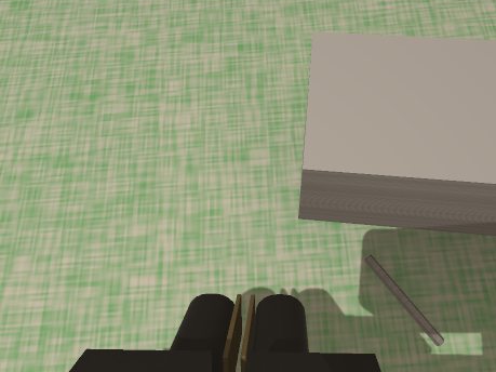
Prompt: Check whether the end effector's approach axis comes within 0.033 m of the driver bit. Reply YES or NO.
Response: NO

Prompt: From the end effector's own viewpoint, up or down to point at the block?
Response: up

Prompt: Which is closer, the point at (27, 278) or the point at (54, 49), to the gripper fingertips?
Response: point at (27, 278)

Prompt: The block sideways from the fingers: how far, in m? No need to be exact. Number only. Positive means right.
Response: 0.04

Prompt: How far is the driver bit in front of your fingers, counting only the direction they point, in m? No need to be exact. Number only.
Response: 0.02

